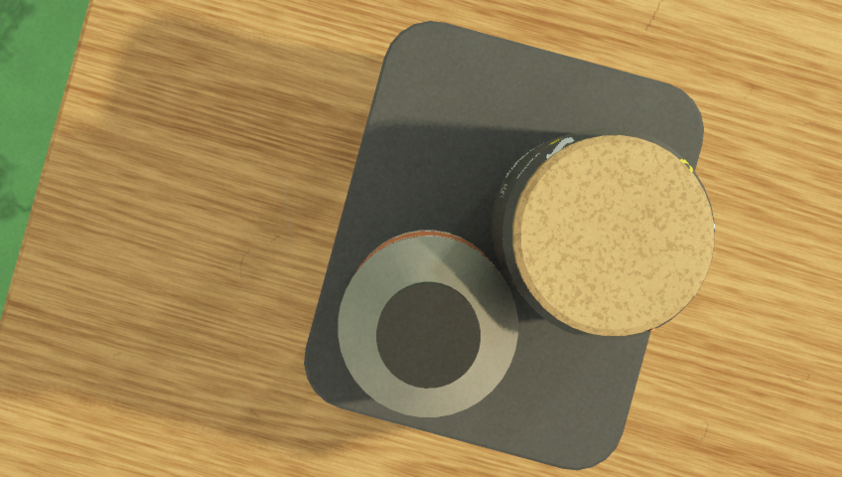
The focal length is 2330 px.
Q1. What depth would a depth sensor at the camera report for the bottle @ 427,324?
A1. 667 millimeters

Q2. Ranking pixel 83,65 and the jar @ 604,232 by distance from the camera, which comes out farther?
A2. pixel 83,65

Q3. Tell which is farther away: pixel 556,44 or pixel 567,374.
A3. pixel 556,44

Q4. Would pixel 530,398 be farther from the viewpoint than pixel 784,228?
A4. no

